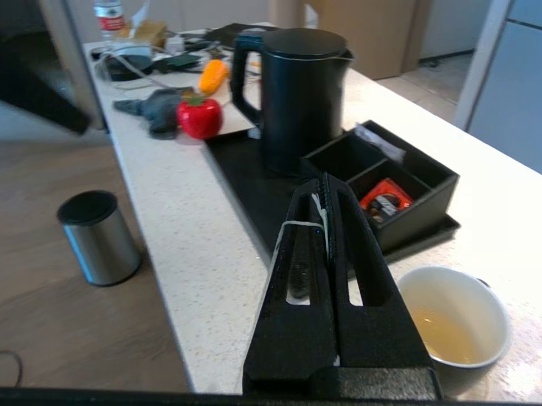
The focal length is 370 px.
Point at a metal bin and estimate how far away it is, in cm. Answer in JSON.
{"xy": [96, 237], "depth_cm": 135.2}
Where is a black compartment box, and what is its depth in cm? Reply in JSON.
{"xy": [381, 192], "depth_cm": 46.7}
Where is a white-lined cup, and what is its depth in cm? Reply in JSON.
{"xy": [457, 317], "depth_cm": 31.2}
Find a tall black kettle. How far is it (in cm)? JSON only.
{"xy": [300, 96], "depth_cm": 50.3}
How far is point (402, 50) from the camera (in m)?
2.998
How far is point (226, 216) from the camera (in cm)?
49.7
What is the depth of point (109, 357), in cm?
125.0
